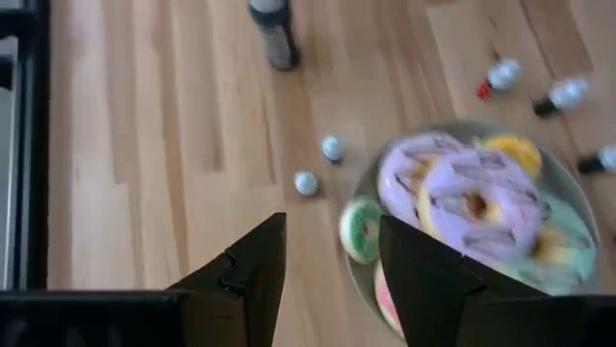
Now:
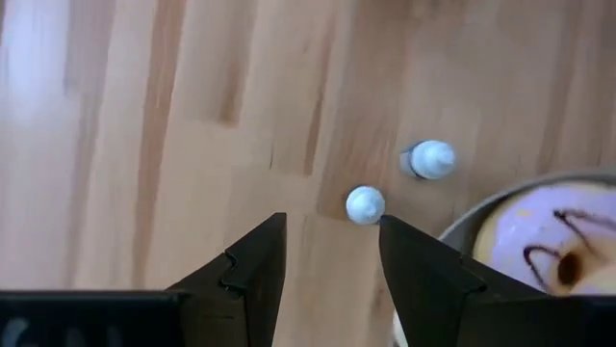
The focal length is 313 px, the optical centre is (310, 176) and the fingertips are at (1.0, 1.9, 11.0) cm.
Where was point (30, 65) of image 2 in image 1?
[92, 172]
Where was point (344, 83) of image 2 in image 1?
[280, 124]
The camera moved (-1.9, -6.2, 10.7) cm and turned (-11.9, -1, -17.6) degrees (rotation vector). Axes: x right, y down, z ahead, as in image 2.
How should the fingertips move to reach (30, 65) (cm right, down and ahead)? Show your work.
Match in image 1: (92, 172)
Lens distortion: small
With the camera's turn undone = (92, 172) rotated by (11.9, 1, 17.6) degrees = (112, 39)
Shift in x = 112 - 30 = 82 px
Pixels from centre = 112 - 310 = -198 px
Depth = (focal length * move right - pixels from centre * move ahead) / shift = (313 * (-1.9) - (-198) * 10.7) / 82 = (-594.7 - (-2118.6)) / 82 = 1523.9 / 82 = 18.6 cm
Right of the camera ~ -16.9 cm
Down from the camera ~ -6.7 cm
From the fingertips = (right, down, depth) - fingertips = (-16.9, -6.7, 18.6) - (1.0, 1.9, 11.0) = (-17.9, -8.6, 7.6) cm
Between the fingers? no
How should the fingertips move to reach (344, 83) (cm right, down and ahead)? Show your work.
Match in image 1: (280, 124)
Lens distortion: small
With the camera's turn undone = (280, 124) rotated by (11.9, 1, 17.6) degrees = (312, 49)
Shift in y = 49 - 83 = -34 px
Pixels from centre = 49 - 176 = -127 px
Depth = (focal length * move down - pixels from centre * move ahead) / shift = (313 * (-6.2) - (-127) * 10.7) / (-34) = (-1940.6 - (-1358.9)) / (-34) = -581.7 / (-34) = 17.1 cm
Right of the camera = (x - centre x) * depth / focal length = (344 - 310) * 17.1 / 313 = 1.9 cm
Down from the camera = (y - centre y) * depth / focal length = (83 - 176) * 17.1 / 313 = -5.1 cm
From the fingertips = (right, down, depth) - fingertips = (1.9, -5.1, 17.1) - (1.0, 1.9, 11.0) = (0.9, -7.0, 6.1) cm
Between the fingers? no
